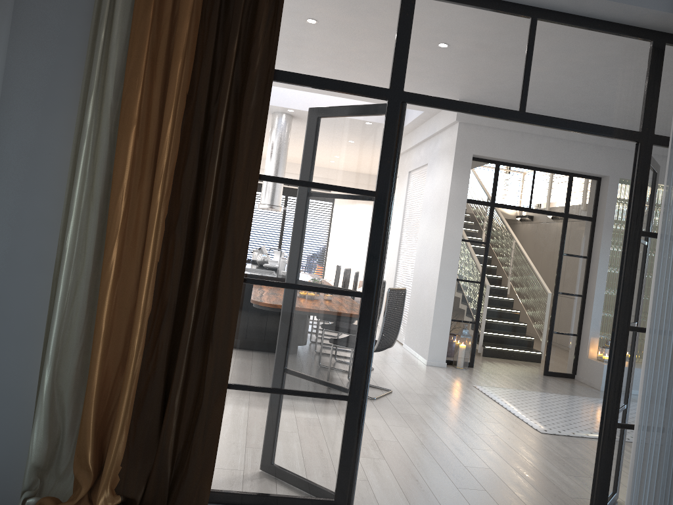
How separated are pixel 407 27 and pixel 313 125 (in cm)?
69

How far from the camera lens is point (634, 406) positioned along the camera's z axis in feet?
10.3

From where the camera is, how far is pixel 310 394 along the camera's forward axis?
2902 millimetres

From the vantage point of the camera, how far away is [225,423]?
285cm

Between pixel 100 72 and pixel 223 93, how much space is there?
1.79 ft

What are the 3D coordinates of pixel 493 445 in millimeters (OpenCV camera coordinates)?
(1177, 1563, 4375)

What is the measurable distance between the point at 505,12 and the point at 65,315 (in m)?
2.59

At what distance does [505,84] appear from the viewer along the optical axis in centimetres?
303

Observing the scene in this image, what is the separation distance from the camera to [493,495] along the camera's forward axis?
3419mm

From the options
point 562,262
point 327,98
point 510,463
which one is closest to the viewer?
point 327,98

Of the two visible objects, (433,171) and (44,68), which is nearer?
(44,68)

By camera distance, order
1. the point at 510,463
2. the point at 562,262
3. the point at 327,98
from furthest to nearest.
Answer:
the point at 562,262, the point at 510,463, the point at 327,98

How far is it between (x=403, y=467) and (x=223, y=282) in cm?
197

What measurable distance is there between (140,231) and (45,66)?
0.84 meters

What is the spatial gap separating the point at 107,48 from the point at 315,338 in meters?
1.64

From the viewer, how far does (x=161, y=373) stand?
8.13 ft

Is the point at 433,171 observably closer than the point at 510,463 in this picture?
No

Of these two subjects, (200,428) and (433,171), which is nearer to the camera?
(200,428)

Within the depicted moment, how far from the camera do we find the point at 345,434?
2919 millimetres

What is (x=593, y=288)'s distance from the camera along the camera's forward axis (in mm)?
7601

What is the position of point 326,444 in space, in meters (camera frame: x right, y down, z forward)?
(-0.05, 1.04, 2.92)

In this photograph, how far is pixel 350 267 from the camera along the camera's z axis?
115 inches

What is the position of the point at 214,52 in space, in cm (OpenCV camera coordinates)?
(-54, -81, 256)
